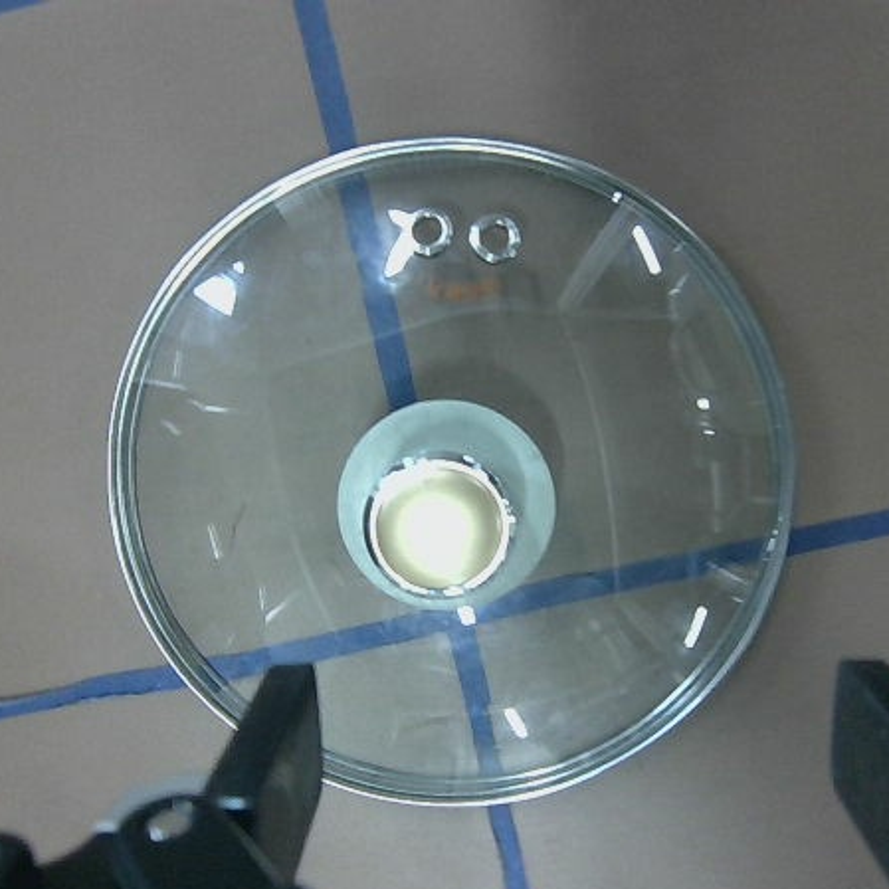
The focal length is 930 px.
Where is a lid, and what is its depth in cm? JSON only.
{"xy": [450, 444], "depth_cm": 28.8}
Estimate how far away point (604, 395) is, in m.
0.315
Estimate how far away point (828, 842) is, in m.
0.350
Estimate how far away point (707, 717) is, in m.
0.339
